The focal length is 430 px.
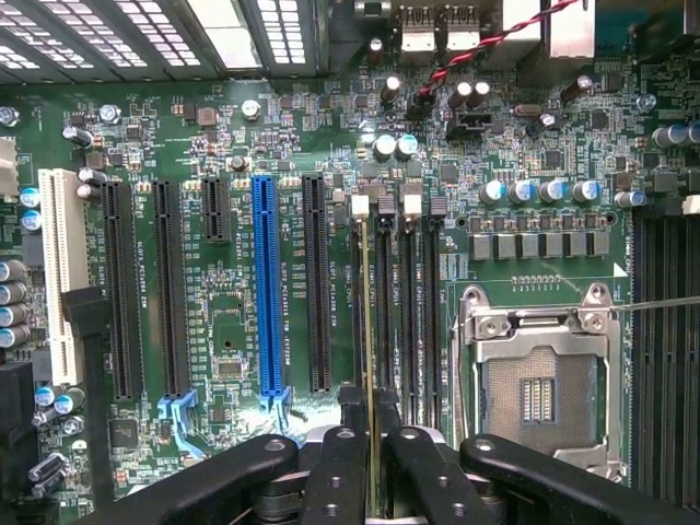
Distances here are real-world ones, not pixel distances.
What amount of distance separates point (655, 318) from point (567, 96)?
10.6 cm

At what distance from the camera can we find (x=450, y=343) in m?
0.189

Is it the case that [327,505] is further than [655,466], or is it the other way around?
[655,466]

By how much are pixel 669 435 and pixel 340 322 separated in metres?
0.159

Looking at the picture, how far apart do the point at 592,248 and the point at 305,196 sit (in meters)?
0.125

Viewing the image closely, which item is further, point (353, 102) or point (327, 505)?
point (353, 102)

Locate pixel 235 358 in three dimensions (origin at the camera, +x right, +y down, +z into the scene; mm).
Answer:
(-49, 39, 187)

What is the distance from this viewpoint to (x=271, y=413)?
18.7cm

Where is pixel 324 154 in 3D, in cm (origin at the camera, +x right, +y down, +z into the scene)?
(-1.0, -4.8, 18.4)

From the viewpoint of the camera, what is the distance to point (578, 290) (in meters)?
0.191

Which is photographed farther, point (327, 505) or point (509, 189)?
point (509, 189)

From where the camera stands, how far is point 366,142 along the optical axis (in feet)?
0.605

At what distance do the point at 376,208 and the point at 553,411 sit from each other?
0.120 metres

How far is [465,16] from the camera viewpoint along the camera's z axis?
0.166 metres

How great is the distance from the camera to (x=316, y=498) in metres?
0.076

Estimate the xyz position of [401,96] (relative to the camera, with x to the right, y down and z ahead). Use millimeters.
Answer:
(23, -73, 184)

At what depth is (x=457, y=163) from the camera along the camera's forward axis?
18.6cm

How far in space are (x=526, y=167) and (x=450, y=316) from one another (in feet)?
0.240

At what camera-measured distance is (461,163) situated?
18.6cm

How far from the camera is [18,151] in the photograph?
0.587ft

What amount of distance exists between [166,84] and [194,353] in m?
0.115
